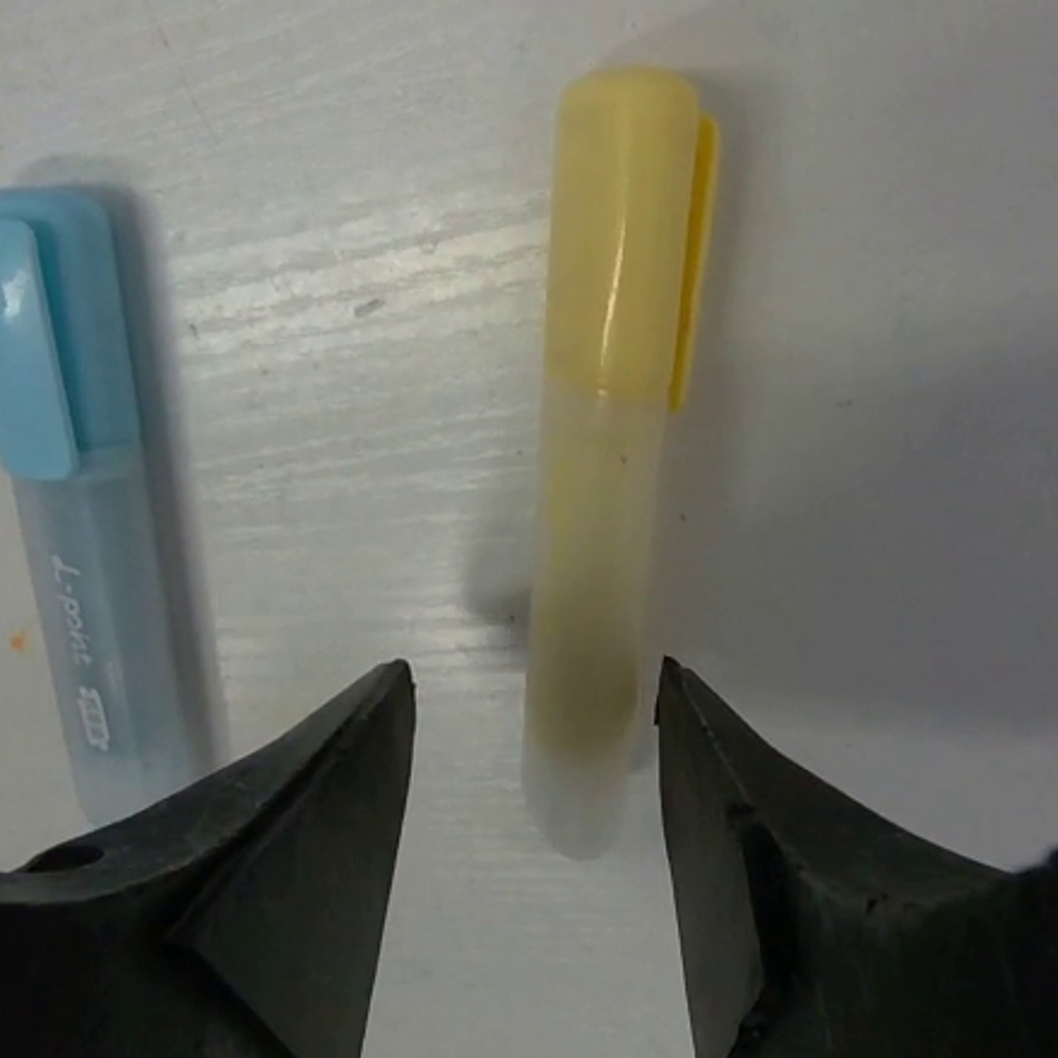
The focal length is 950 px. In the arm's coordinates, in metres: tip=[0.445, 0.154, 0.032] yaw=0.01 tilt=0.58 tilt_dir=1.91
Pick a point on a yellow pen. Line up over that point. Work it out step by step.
Yellow pen: pixel (633, 181)
Going straight down, the gripper lands at: (534, 684)
Error right in the image ≈ 0.015 m
Error up in the image ≈ 0.074 m
Image right, in the arm's axes = (cos(yaw), sin(yaw)) = (cos(0.01), sin(0.01)) = (1.000, 0.010)
Image up, in the arm's axes = (-sin(yaw), cos(yaw)) = (-0.010, 1.000)
Move = error right × image right + error up × image up = 0.015 × (1.000, 0.010) + 0.074 × (-0.010, 1.000) = (0.014, 0.074) m
New position = tip + move = (0.445, 0.154) + (0.014, 0.074) = (0.459, 0.228) m
Distance to move = √(0.014² + 0.074²) = 0.075 m
Lined up before the move (within 0.02 m)? 0.075 ≥ 0.02, so no
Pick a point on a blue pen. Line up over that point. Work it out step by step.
Blue pen: pixel (34, 258)
Going straight down, the gripper lands at: (534, 684)
Error right in the image ≈ -0.076 m
Error up in the image ≈ 0.065 m
Image right, in the arm's axes = (cos(yaw), sin(yaw)) = (cos(0.01), sin(0.01)) = (1.000, 0.010)
Image up, in the arm's axes = (-sin(yaw), cos(yaw)) = (-0.010, 1.000)
Move = error right × image right + error up × image up = -0.076 × (1.000, 0.010) + 0.065 × (-0.010, 1.000) = (-0.077, 0.064) m
New position = tip + move = (0.445, 0.154) + (-0.077, 0.064) = (0.368, 0.218) m
Distance to move = √((-0.077)² + 0.064²) = 0.100 m
Lined up before the move (within 0.02 m)? 0.100 ≥ 0.02, so no
